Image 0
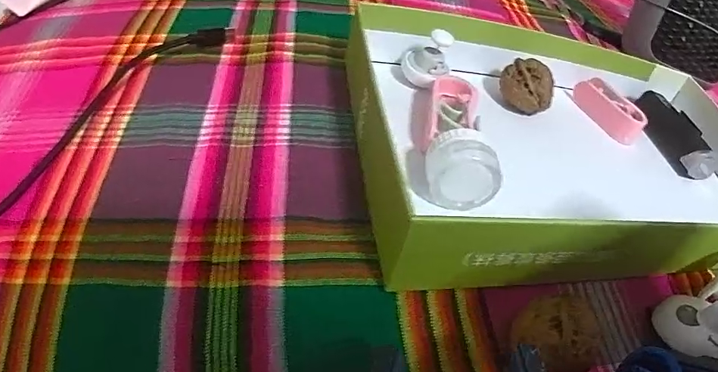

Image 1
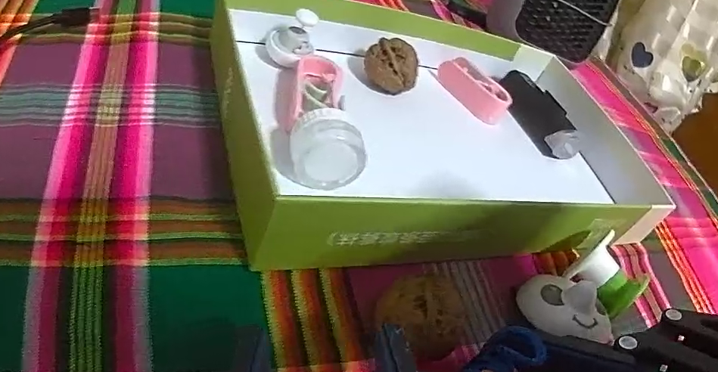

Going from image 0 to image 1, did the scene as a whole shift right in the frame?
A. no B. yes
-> A
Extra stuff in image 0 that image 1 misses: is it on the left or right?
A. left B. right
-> A
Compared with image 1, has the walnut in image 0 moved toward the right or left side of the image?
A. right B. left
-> A
